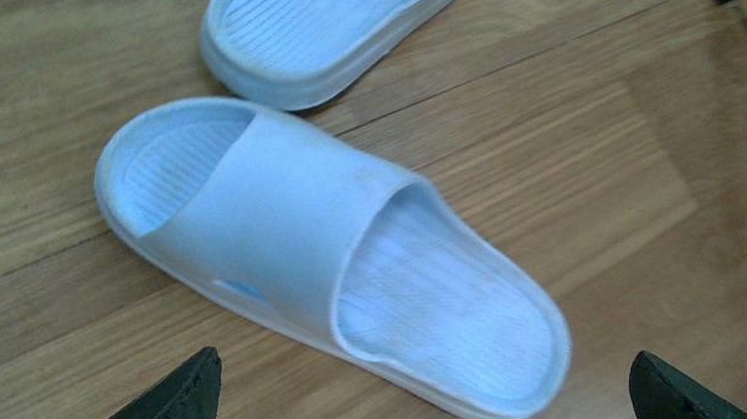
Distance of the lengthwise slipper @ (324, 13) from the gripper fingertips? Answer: 22.3 centimetres
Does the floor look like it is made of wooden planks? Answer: Yes, it does.
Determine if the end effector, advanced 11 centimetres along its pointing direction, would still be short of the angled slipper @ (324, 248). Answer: No
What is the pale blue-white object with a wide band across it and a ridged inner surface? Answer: It is a slide-style slipper.
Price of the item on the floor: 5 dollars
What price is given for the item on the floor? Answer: The price given is 5 dollars.
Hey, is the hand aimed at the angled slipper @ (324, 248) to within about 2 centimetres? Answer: No
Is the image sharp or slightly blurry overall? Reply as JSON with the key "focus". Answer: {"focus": "slightly blurry"}
